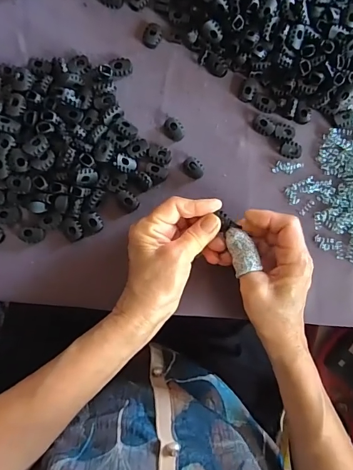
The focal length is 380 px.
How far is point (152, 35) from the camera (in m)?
0.368
